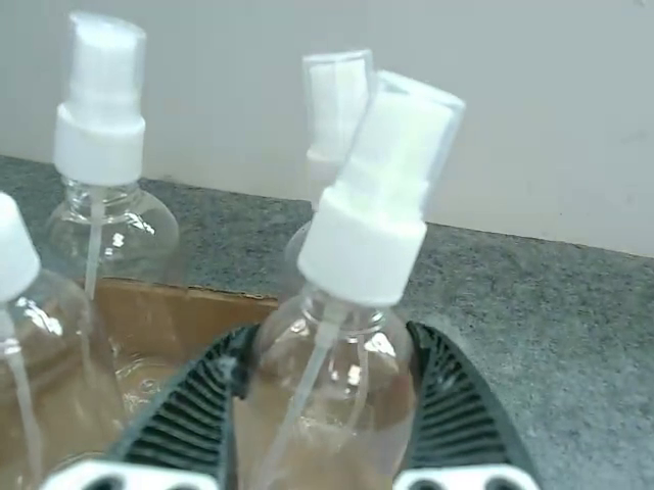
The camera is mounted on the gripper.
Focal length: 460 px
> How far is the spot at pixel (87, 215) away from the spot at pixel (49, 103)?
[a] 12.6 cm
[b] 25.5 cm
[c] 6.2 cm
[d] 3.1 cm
[b] 25.5 cm
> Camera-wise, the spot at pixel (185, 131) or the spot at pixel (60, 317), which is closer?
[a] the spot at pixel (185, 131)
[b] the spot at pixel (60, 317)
[b] the spot at pixel (60, 317)
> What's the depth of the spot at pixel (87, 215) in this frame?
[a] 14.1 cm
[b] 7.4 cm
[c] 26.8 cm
[a] 14.1 cm
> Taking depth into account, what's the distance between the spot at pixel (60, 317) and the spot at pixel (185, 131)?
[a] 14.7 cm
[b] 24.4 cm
[b] 24.4 cm
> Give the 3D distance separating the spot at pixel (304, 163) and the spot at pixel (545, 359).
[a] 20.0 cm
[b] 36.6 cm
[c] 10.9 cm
[a] 20.0 cm
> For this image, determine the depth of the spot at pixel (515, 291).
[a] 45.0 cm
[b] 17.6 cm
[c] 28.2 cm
[c] 28.2 cm
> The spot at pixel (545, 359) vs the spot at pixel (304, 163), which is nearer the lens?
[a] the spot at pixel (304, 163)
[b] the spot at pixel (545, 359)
[b] the spot at pixel (545, 359)
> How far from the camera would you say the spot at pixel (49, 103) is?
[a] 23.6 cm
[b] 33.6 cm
[b] 33.6 cm
